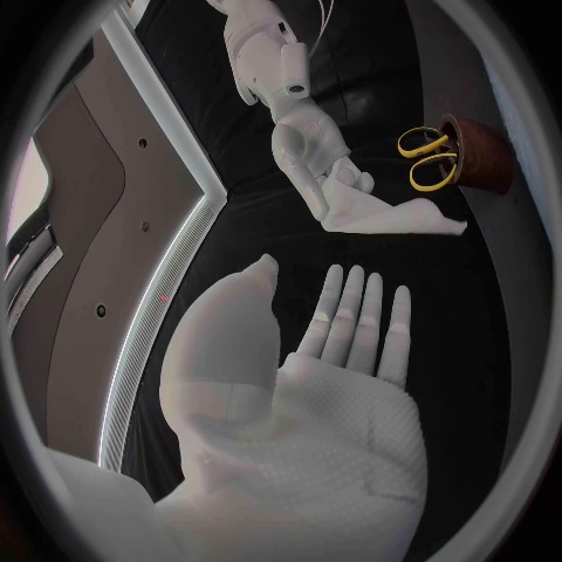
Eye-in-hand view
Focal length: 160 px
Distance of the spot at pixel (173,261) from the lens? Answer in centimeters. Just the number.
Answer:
117.2
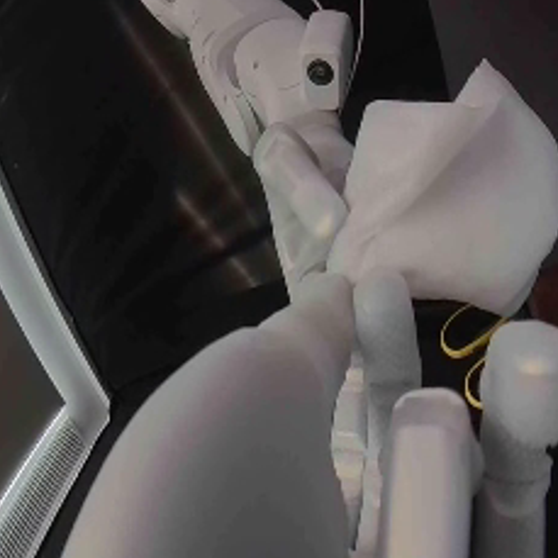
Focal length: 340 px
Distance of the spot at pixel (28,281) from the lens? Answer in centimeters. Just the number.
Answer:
125.1
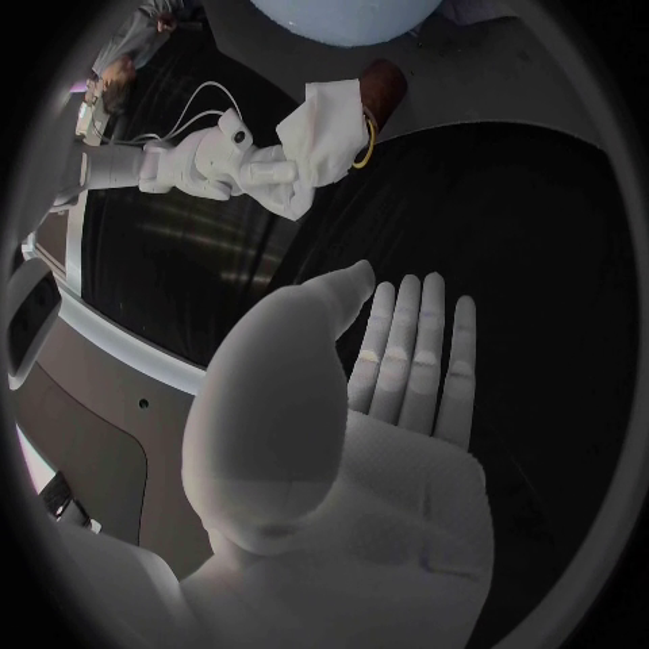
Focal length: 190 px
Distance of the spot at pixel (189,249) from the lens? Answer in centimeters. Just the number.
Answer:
94.2
